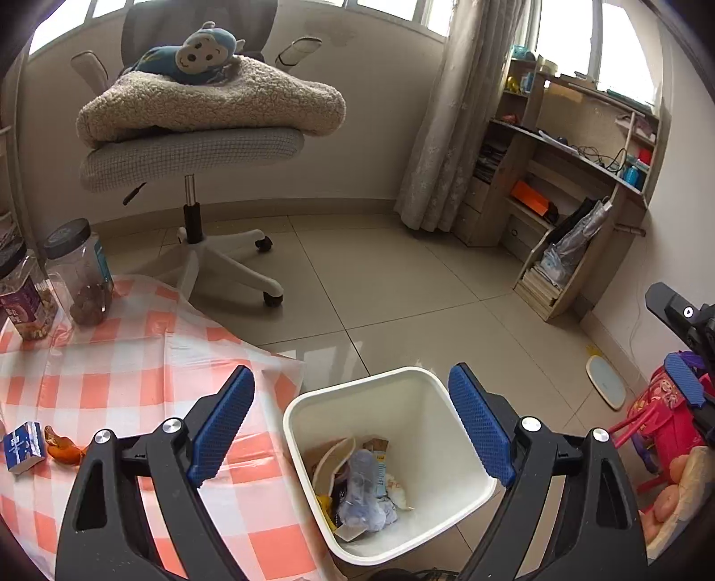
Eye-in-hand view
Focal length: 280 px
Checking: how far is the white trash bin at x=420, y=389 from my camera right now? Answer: 38.9 centimetres
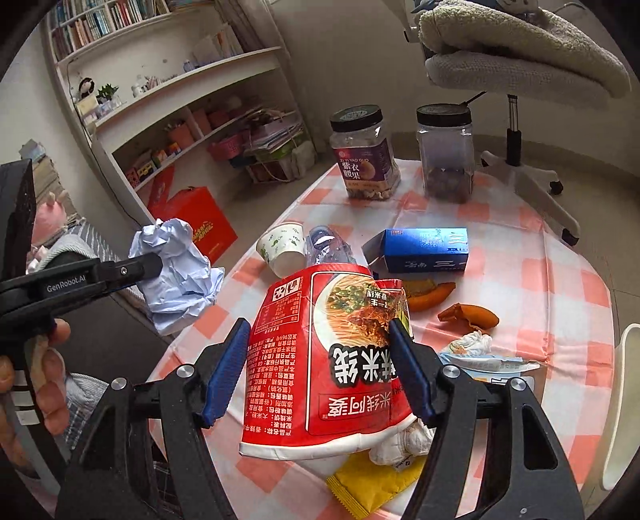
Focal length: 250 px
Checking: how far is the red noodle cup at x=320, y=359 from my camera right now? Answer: 9.5 centimetres
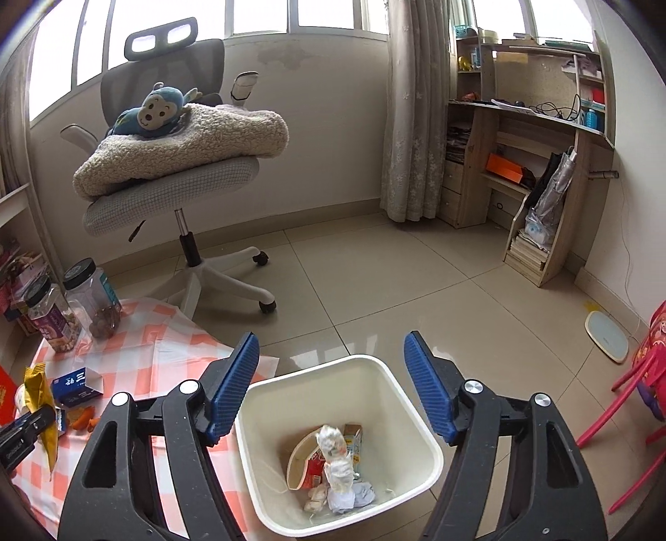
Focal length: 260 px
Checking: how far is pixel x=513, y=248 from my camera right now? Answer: 97.7 centimetres
